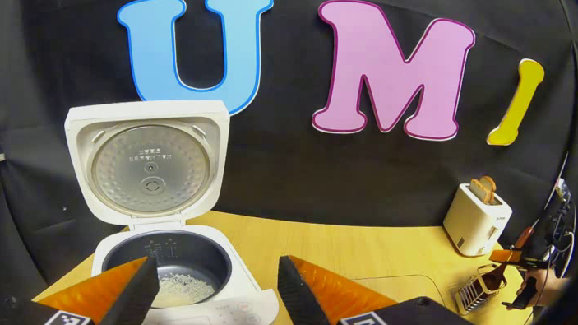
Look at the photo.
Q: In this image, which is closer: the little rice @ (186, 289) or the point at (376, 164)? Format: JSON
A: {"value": "little rice @ (186, 289)"}
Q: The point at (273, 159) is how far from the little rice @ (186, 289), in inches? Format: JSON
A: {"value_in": 14.2}
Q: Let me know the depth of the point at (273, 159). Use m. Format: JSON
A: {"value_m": 0.591}
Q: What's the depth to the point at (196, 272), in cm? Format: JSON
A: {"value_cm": 44.6}
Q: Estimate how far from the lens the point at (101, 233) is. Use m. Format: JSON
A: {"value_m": 0.722}
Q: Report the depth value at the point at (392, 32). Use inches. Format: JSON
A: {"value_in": 16.7}
